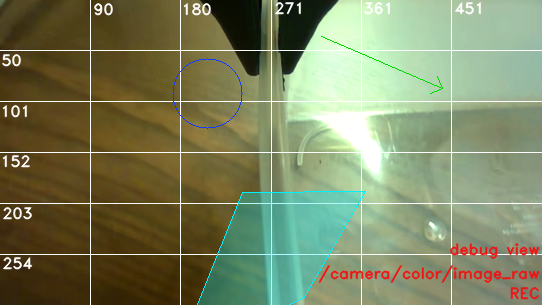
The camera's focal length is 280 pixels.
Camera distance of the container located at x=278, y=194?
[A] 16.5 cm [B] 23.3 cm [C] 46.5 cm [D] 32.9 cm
[A] 16.5 cm

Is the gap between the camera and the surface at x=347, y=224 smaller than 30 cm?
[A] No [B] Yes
[B] Yes

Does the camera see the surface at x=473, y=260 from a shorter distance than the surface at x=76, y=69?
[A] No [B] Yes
[B] Yes

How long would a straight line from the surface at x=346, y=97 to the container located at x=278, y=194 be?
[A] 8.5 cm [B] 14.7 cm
[A] 8.5 cm

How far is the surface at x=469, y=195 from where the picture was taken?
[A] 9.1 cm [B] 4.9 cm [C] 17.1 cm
[C] 17.1 cm

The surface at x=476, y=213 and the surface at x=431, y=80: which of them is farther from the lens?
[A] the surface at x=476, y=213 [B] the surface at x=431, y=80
[B] the surface at x=431, y=80

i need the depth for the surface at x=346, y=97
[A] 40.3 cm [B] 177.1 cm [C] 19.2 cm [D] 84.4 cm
[C] 19.2 cm

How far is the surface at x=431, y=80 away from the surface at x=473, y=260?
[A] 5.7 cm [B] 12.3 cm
[B] 12.3 cm

